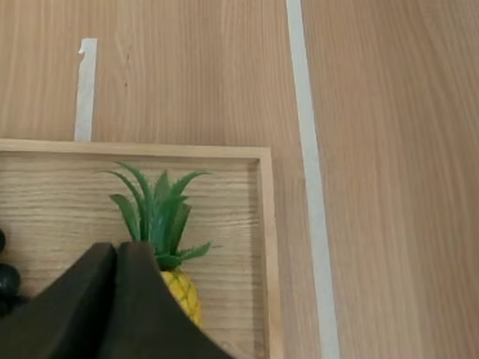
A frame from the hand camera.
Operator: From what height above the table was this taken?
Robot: 0.342 m.
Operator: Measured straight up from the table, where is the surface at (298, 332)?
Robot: 0.000 m.
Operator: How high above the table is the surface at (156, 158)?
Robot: 0.017 m.
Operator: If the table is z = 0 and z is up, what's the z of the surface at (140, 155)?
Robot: 0.022 m.
